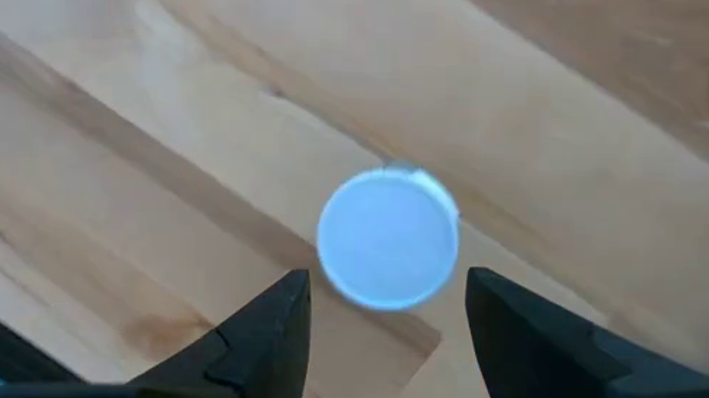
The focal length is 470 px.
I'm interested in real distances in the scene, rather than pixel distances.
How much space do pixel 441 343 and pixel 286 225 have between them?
6.6 cm

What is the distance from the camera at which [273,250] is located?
6.26 inches

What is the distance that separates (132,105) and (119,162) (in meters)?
0.020

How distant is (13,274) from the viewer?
17.2 centimetres

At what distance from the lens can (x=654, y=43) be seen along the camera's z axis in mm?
135

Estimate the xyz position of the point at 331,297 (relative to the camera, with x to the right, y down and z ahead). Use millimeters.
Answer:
(-8, 34, 160)

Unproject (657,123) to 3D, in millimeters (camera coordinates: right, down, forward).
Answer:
(90, -23, 139)

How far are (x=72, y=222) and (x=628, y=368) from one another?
17.3 cm

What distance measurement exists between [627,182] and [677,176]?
0.57 inches

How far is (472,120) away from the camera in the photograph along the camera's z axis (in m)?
0.144

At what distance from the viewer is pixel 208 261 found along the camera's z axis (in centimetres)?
16.2

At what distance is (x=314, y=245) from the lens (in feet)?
0.516

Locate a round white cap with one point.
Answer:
(387, 240)

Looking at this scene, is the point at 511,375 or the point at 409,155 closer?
the point at 511,375

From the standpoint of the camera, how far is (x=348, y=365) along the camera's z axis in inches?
6.43

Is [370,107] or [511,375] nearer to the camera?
[511,375]

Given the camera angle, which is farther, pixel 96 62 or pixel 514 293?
pixel 96 62

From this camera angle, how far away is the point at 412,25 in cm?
14.2
